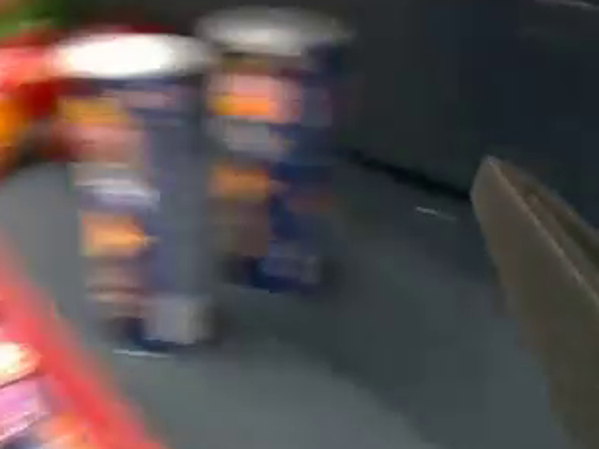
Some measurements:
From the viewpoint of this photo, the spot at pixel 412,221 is 58.8 cm away.
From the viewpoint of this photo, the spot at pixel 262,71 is 42.4 cm away.
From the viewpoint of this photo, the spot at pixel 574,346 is 10.2 cm away.
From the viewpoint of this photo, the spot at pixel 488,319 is 51.0 cm away.
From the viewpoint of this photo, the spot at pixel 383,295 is 52.3 cm away.
